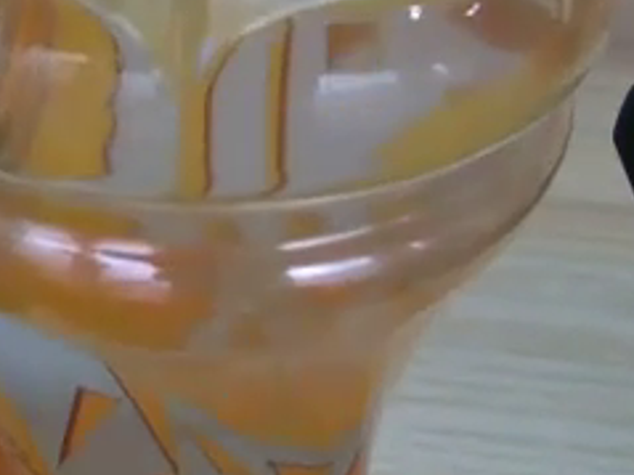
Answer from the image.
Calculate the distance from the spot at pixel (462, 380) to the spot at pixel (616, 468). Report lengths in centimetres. Approximately 4.3 centimetres.
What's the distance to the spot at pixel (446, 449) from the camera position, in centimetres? That's 23.4 centimetres.
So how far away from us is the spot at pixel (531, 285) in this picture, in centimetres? 27.2 centimetres, roughly.
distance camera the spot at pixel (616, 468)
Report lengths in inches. Approximately 9.3 inches.
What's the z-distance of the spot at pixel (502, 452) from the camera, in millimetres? Approximately 235 millimetres.
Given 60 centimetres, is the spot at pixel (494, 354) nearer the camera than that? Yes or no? Yes
